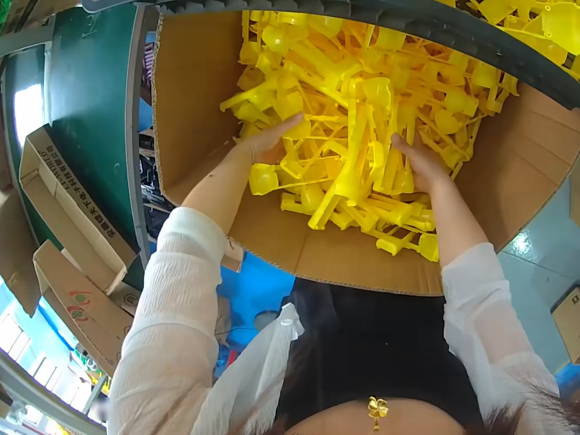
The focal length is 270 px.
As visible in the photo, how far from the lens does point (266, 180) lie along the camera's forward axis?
1.477 feet

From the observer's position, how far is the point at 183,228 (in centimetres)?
29.3

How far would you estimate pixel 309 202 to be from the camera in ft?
1.642

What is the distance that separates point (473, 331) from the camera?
0.207 m

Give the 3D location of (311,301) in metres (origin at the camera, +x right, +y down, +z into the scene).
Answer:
(0.035, 0.148, 0.469)

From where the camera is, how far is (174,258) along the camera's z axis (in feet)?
0.889

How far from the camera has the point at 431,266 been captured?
0.432 m

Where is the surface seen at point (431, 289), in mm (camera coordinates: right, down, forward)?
(226, 118, 389)

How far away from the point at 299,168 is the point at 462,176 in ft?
1.189

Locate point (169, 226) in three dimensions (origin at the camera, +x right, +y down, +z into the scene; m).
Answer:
(-0.142, 0.010, 0.300)

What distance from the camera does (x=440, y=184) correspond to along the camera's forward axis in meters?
0.368

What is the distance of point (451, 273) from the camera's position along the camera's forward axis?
306 millimetres

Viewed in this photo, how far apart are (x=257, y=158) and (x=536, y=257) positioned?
58.05 inches

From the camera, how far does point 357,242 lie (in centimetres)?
47.7

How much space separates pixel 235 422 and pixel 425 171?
1.334 feet

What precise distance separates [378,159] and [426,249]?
0.215 meters
